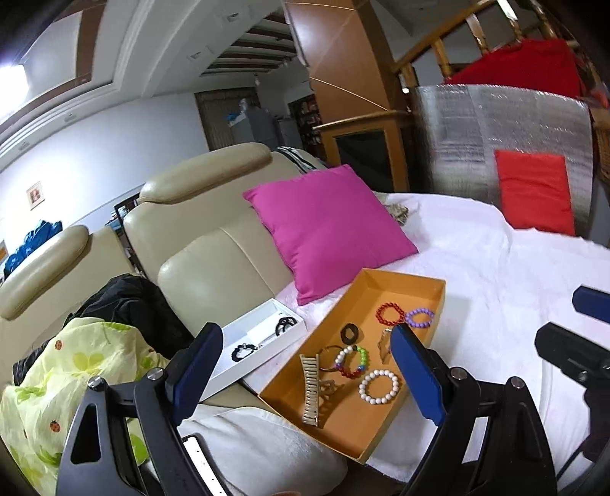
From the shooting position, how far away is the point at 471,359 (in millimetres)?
304

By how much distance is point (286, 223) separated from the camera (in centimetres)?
59.5

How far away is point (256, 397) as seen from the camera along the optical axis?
1.376ft

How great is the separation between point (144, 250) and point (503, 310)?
0.94 m

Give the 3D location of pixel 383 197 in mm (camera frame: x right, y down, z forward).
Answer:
(332, -273, 922)

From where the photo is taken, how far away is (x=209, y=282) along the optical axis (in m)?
0.57

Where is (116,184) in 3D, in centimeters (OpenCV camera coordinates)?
(-293.1, -120.0, 261.6)

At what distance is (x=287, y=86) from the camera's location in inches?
174.25

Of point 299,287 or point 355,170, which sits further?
point 355,170

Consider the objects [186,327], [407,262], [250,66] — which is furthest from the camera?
[250,66]

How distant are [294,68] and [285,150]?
463.4cm

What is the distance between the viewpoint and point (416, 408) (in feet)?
0.93

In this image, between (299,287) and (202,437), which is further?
(299,287)

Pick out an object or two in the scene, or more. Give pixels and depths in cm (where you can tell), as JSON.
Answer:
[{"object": "orange tray", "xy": [403, 280], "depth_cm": 47.7}, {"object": "dark ring", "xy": [350, 333]}, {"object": "white bead bracelet", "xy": [380, 387]}, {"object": "black bracelet", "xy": [243, 350]}, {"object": "white box", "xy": [228, 372], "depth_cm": 40.6}, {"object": "pink cushion", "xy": [329, 225], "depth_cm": 58.7}]

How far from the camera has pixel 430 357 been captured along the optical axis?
81 mm

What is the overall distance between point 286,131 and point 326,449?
5192 mm

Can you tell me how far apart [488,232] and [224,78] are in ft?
16.32

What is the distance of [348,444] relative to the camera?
0.883ft
